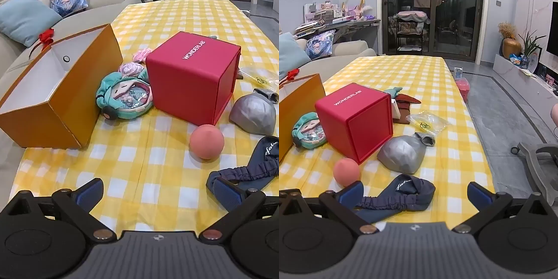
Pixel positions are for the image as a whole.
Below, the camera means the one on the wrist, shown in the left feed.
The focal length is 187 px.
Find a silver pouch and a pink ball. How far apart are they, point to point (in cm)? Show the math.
Silver pouch: pixel (253, 114), depth ~ 28.3 cm
Pink ball: pixel (206, 141), depth ~ 25.9 cm
Offset in the image plane ~ 10.2 cm
Depth offset = 28.3 - 25.9 = 2.4 cm
Total distance = sqrt(offset in the image plane**2 + depth offset**2) = sqrt(10.2**2 + 2.4**2) = 10.5 cm
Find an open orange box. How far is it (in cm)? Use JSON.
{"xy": [50, 99], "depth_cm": 23.2}
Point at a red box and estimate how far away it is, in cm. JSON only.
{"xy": [190, 77], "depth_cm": 24.8}
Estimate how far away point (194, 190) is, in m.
0.260
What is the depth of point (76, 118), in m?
0.296
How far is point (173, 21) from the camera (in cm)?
63.8
